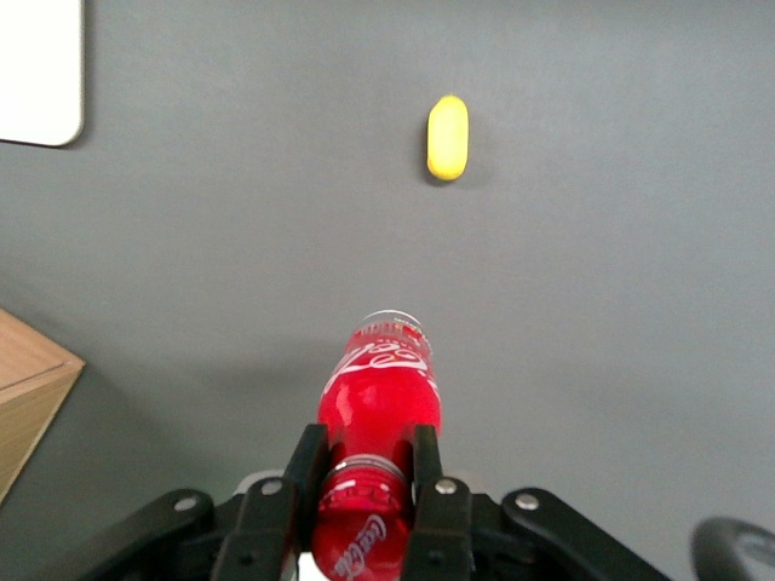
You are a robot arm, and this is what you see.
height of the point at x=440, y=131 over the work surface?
Its height is 42 mm.

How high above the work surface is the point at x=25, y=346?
It's 37 mm up.

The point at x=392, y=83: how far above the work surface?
It's 0 mm up.

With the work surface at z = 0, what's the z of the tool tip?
I'd estimate 412 mm.

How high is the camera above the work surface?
It's 556 mm up.

